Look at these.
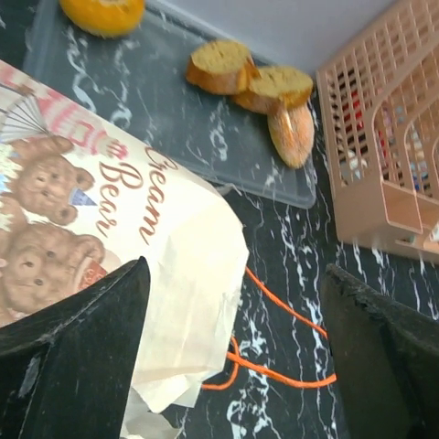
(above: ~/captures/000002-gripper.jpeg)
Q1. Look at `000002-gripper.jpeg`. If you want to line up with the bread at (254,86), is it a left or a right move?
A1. right

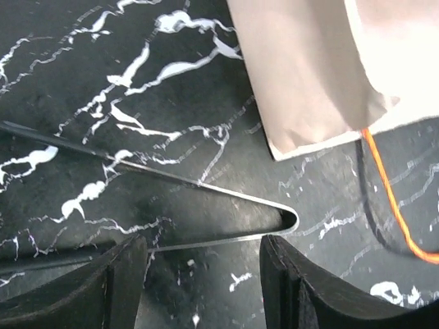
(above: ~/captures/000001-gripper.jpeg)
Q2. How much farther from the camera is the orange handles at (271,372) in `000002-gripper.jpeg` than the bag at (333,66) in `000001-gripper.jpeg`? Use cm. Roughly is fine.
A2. 28

